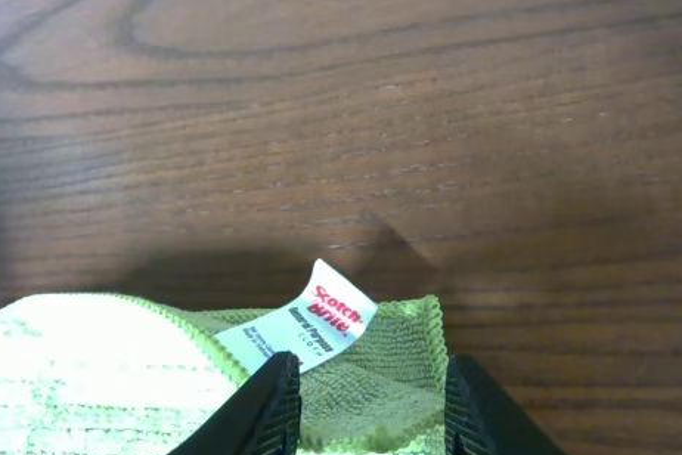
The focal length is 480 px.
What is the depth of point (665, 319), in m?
0.120
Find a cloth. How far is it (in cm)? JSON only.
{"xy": [58, 392], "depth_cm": 15.3}
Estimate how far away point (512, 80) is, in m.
0.154
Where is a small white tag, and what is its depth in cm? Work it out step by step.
Location: (318, 325)
Edge pixels: (245, 367), (355, 287)
Span in pixels = √((355 − 245)² + (367 − 287)²) = 136 px
Physical span ≈ 3.8 cm
Distance = focal length × physical span / span in pixels = 480 × 3.8 / 136 = 13.4 cm
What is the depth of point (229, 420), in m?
0.066
